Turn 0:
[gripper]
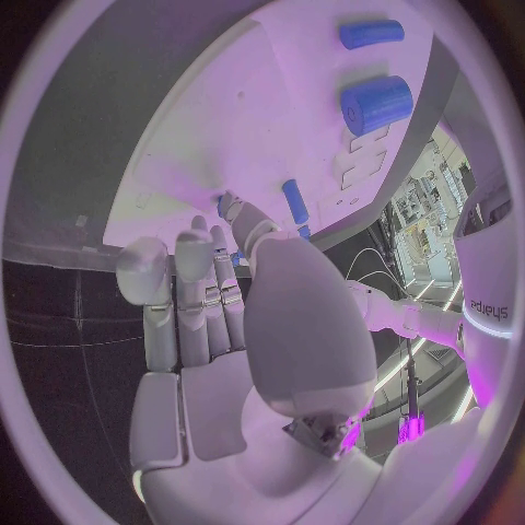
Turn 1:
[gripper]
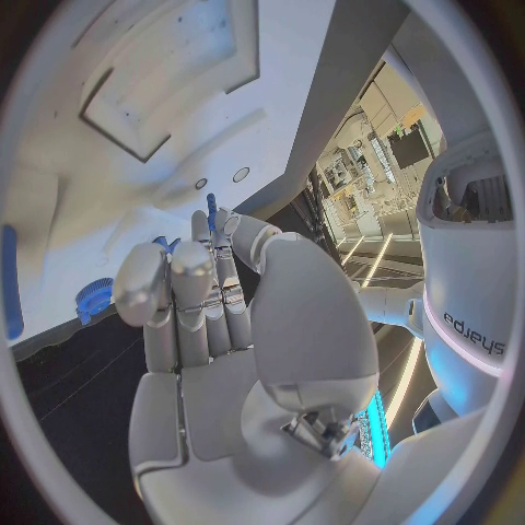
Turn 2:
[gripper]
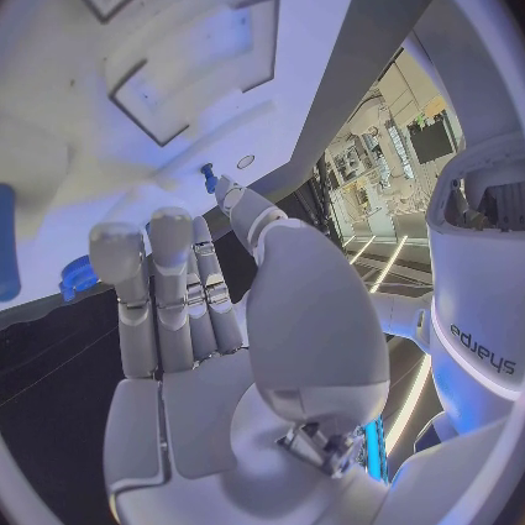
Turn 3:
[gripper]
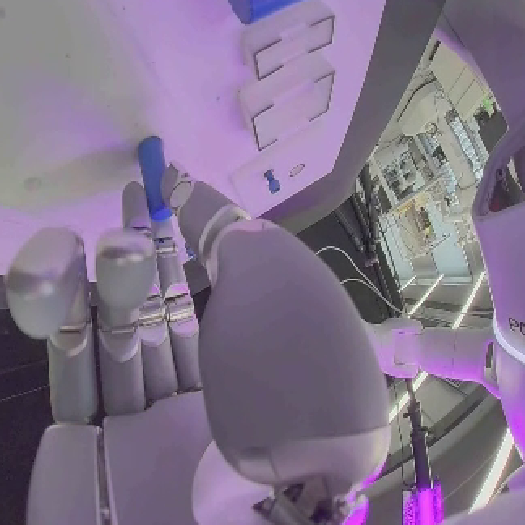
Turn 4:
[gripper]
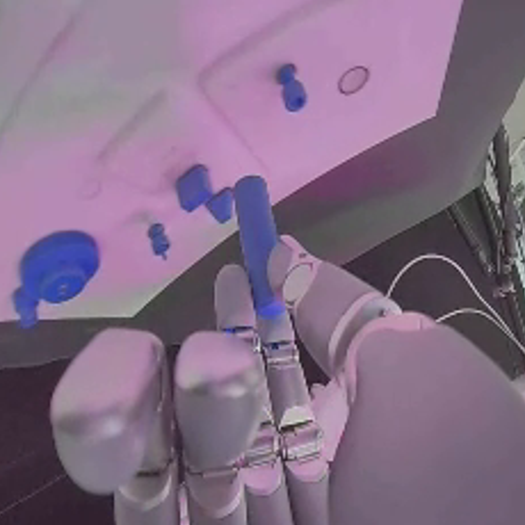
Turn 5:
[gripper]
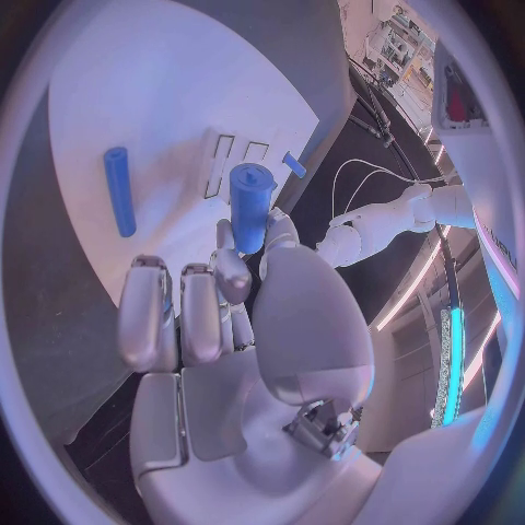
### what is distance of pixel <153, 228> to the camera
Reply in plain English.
I'd estimate 120mm.

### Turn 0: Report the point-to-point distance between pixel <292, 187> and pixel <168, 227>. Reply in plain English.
Looks like 159mm.

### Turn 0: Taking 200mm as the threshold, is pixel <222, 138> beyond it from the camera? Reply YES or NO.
NO

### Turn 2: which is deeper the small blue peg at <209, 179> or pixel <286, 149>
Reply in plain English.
Pixel <286, 149> is the farther one.

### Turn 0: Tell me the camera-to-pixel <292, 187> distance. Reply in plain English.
Pixel <292, 187> sits about 155mm away.

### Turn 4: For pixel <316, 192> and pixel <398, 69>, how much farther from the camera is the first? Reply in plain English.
Looks like 140mm.

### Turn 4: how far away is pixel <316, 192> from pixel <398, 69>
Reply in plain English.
Roughly 155mm.

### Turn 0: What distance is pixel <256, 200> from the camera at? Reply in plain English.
181mm from the camera.

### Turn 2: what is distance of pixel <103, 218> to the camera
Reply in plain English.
Its depth is about 104mm.

